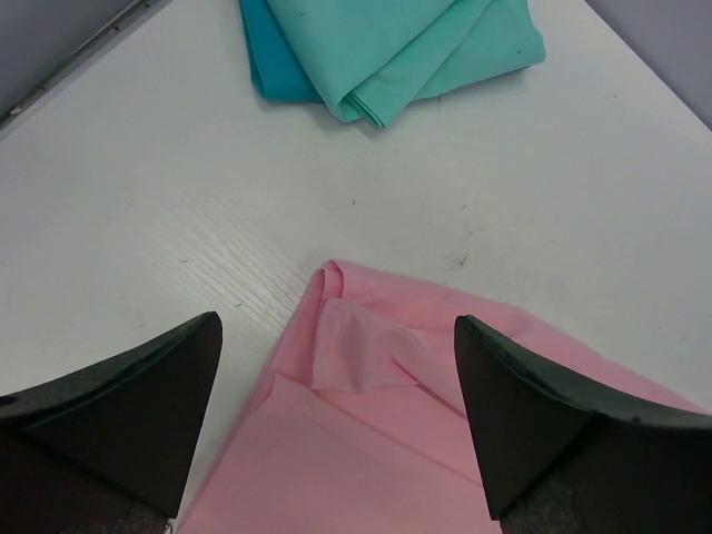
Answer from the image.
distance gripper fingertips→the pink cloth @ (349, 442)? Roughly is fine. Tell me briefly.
Looks like 7 inches.
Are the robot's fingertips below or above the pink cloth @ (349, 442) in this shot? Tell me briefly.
In the shot, the robot's fingertips are above the pink cloth @ (349, 442).
